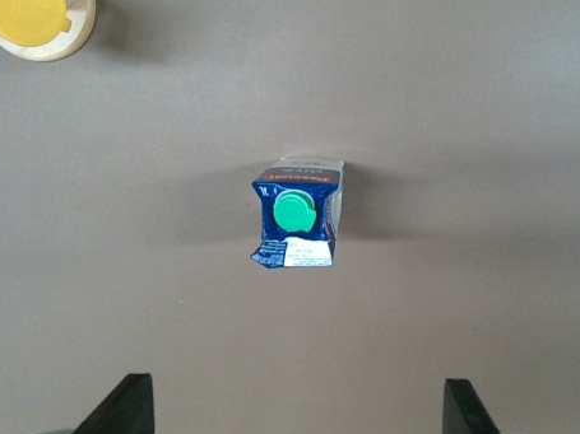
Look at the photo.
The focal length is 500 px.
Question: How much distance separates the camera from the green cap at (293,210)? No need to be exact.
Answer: I'd estimate 39 centimeters.

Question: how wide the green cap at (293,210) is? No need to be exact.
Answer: Maybe 3 centimeters.

